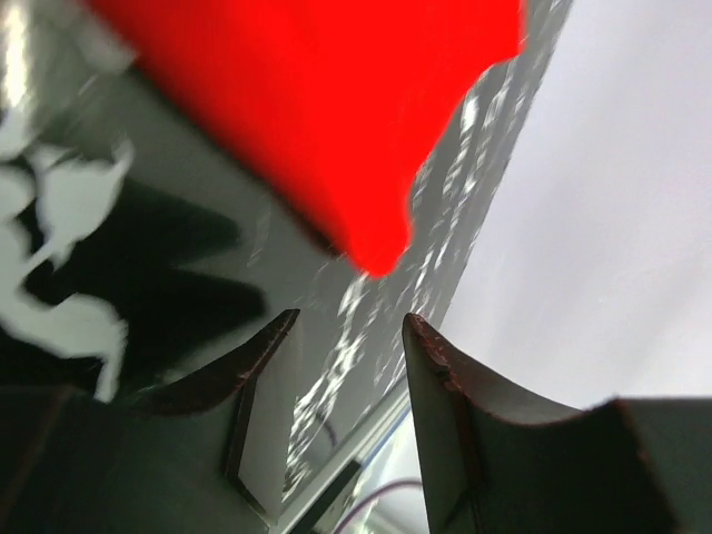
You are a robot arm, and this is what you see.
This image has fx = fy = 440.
### Where in the image can you see the red cloth?
(x=323, y=100)

### What is the depth value of the point at (x=206, y=43)? (in cm)
~7.7 cm

### Tell me how far into the scene the point at (x=471, y=407) sits, measured from the camera. (in cm)
~7.3 cm

